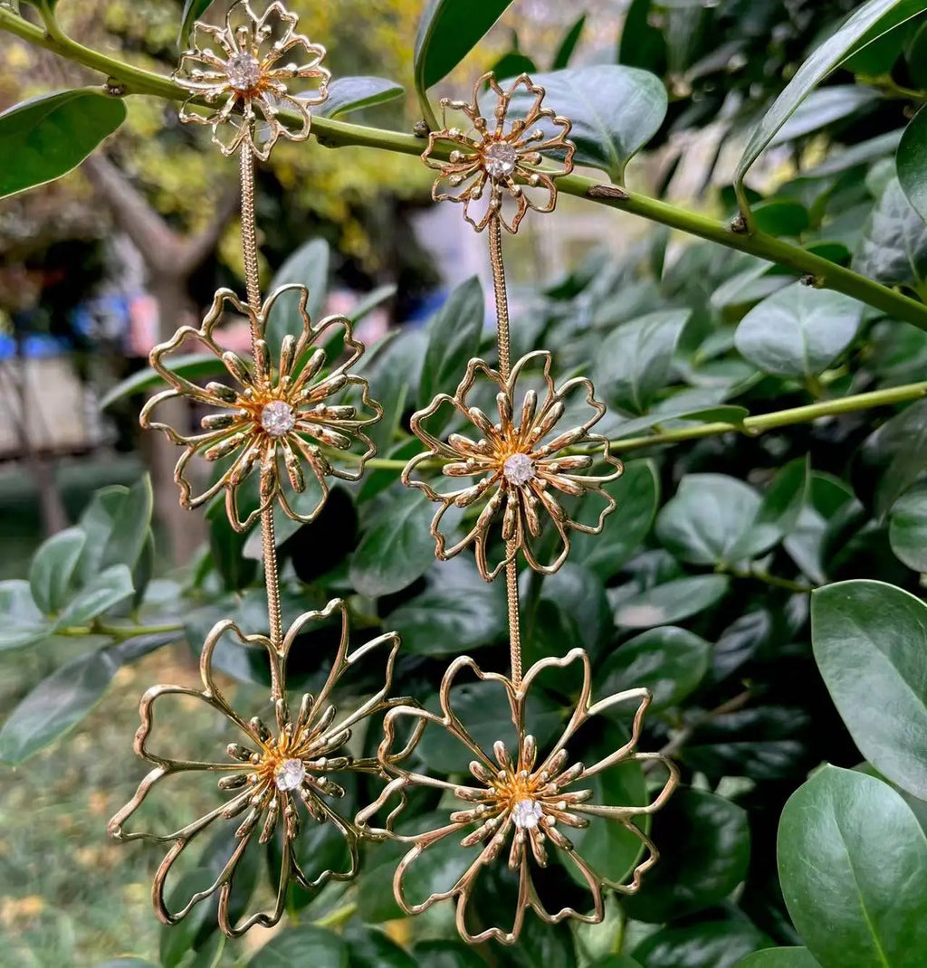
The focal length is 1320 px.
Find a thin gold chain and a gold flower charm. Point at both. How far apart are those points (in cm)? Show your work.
Thin gold chain: pixel (253, 306), depth ~ 17.6 cm
Gold flower charm: pixel (265, 768), depth ~ 17.4 cm
Difference across the image ~ 6.1 cm
Depth difference = 17.6 - 17.4 = 0.2 cm
Total distance = sqrt(difference across the image**2 + depth difference**2) = sqrt(6.1**2 + 0.2**2) = 6.1 cm
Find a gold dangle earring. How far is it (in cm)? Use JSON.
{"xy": [512, 527], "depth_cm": 17.7}
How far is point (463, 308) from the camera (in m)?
0.202
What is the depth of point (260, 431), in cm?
17.5
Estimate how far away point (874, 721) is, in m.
0.160
